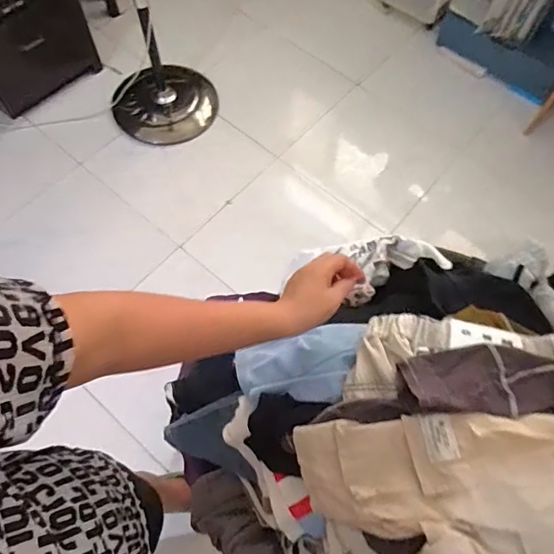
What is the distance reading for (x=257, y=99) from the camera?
1.905 m

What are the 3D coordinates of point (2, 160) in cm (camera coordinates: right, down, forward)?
(-95.8, -40.8, 163.3)

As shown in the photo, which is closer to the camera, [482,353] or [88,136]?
[482,353]

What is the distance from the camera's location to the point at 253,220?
160.3cm

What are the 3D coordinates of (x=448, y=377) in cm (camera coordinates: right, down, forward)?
(19.5, 11.3, 52.9)

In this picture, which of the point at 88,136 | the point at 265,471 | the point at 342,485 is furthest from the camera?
the point at 88,136

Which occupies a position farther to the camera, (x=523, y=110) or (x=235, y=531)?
(x=523, y=110)

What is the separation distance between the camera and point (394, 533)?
1.715 feet

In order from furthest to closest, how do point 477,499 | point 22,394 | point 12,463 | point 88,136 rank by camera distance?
1. point 88,136
2. point 477,499
3. point 12,463
4. point 22,394

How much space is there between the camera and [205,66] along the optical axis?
70.83 inches

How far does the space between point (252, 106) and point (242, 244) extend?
2.197ft

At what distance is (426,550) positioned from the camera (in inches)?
19.43

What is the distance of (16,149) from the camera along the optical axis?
1633mm

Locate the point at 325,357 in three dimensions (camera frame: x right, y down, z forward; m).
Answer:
(0.066, 0.106, 0.621)

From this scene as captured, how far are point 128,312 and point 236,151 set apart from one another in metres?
1.307

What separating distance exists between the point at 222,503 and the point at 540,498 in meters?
0.507

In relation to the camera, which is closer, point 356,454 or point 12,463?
point 12,463

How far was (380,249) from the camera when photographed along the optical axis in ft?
2.523

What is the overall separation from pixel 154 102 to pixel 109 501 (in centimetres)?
150.9

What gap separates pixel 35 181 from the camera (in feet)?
5.447

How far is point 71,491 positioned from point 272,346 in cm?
35.2

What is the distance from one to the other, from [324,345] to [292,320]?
11.6 cm

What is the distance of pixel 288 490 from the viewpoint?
626mm
